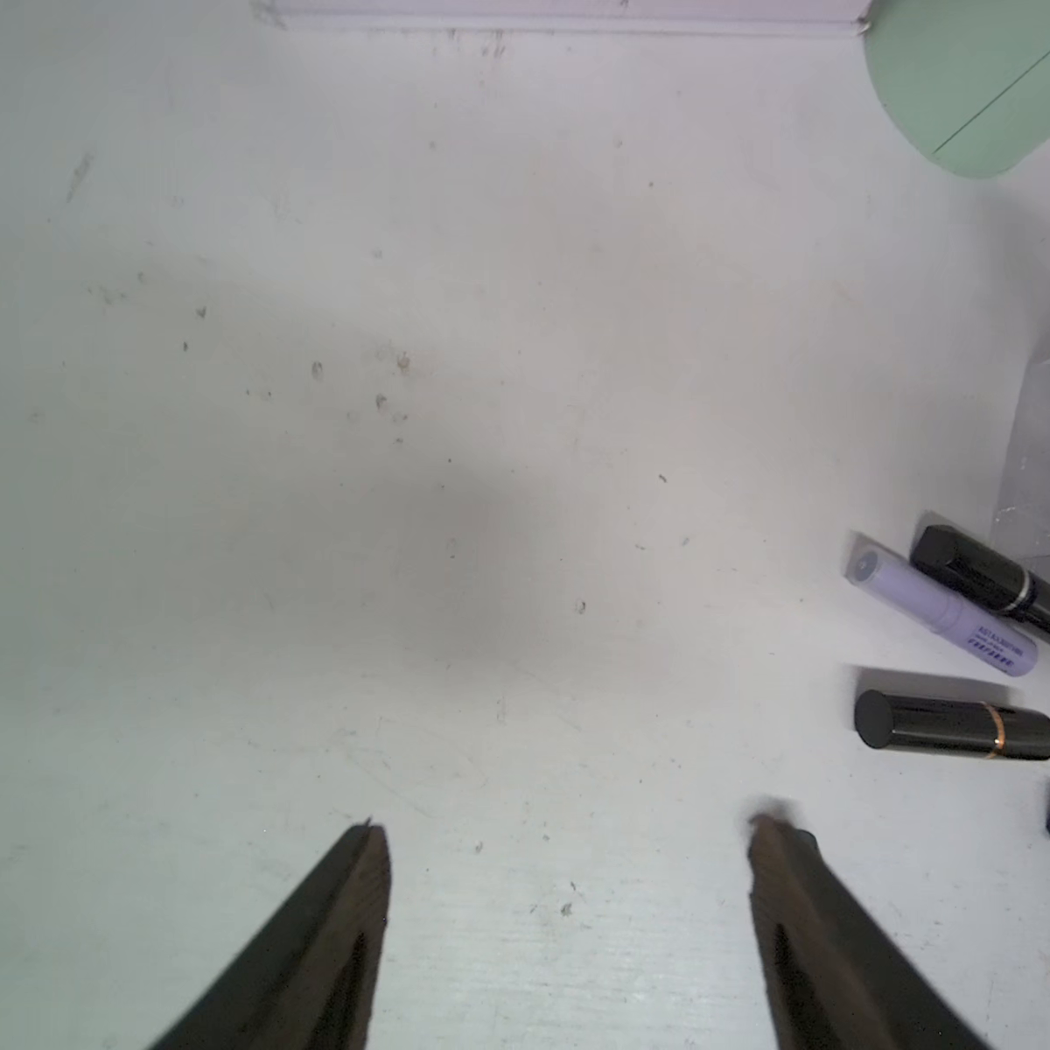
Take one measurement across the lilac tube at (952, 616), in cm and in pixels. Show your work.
Physical span ≈ 8.3 cm
Edge pixels: (854, 556), (1033, 666)
Apparent span = √((1033 − 854)² + (666 − 556)²) = 210 px
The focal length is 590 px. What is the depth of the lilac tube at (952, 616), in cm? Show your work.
Depth = focal length × physical span ÷ apparent span = 590 × 8.3 ÷ 210 = 23.3 cm
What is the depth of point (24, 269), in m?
0.17
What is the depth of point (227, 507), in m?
0.18
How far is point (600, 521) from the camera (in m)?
0.21
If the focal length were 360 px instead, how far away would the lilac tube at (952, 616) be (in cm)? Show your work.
Depth = focal length × physical span ÷ apparent span = 360 × 8.3 ÷ 210 = 14.2 cm
